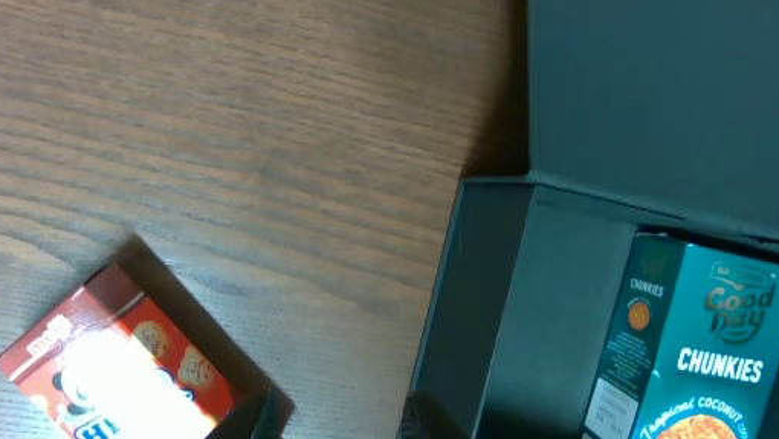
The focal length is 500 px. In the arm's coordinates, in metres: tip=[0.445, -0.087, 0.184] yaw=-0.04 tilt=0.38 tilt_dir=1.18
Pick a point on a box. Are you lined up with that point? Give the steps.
Box: pixel (707, 300)
Where the gripper would land: (287, 264)
Error right in the picture ≈ 0.225 m
Error up in the picture ≈ -0.015 m
Picture right, in the arm's axes = (cos(yaw), sin(yaw)) = (cos(-0.04), sin(-0.04)) = (0.999, -0.040)
Picture up, in the arm's axes = (-sin(yaw), cos(yaw)) = (0.040, 0.999)
Move = error right · picture right + error up · picture up = 0.225 · (0.999, -0.040) + (-0.015) · (0.040, 0.999) = (0.224, -0.024) m
New position = tip + move = (0.445, -0.087) + (0.224, -0.024) = (0.669, -0.111) m
Length of the move = √(0.224² + (-0.024)²) = 0.225 m
Lined up (within 0.02 m)? 0.225 ≥ 0.02, so no
